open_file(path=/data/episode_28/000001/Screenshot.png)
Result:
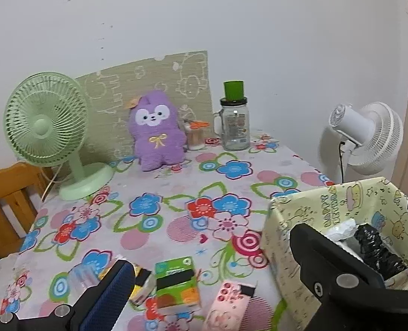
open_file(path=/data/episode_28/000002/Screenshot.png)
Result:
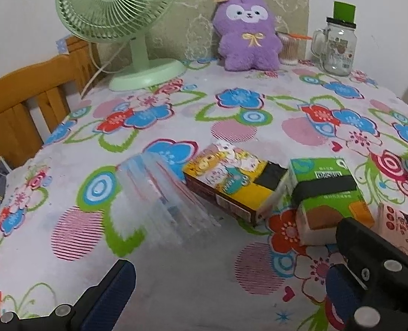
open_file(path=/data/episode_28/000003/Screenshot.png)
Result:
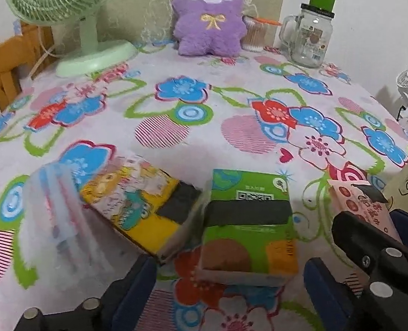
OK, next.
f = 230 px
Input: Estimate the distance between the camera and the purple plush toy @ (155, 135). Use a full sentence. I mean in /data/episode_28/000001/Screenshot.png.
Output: From the lens, the purple plush toy @ (155, 135) is about 58.3 cm away.
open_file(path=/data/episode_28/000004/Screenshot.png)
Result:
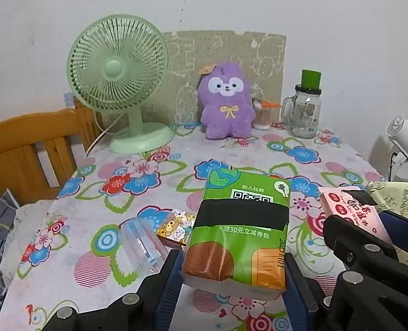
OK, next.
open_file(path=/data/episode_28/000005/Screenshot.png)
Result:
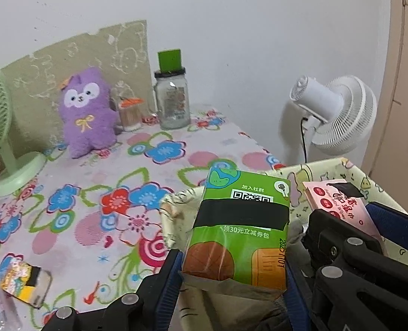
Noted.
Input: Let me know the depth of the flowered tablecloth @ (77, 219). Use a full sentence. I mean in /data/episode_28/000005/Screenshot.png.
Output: Relative to the camera, the flowered tablecloth @ (77, 219) sits at a depth of 31.3 cm.
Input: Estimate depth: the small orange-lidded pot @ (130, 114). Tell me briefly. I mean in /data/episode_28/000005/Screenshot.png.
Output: The depth of the small orange-lidded pot @ (130, 114) is 55.2 cm.
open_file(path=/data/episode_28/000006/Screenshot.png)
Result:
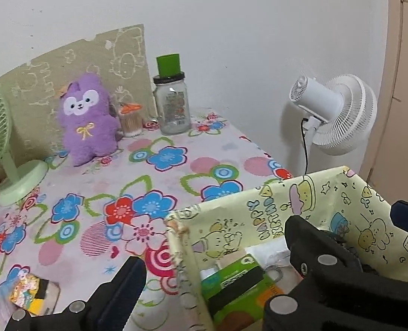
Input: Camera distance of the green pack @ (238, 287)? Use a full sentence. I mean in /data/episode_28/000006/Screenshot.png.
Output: The green pack @ (238, 287) lies at roughly 15.3 cm from the camera.
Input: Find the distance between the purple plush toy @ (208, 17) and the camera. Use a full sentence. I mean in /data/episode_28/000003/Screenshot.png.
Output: The purple plush toy @ (208, 17) appears at a camera distance of 36.7 cm.
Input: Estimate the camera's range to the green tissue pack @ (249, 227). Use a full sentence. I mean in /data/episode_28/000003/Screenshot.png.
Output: The distance between the lens and the green tissue pack @ (249, 227) is 12.4 cm.
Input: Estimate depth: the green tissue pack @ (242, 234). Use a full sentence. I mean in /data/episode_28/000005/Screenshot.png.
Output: Relative to the camera, the green tissue pack @ (242, 234) sits at a depth of 10.7 cm.
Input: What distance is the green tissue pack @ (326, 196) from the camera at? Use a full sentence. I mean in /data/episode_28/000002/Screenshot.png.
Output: The camera depth at the green tissue pack @ (326, 196) is 14.8 cm.
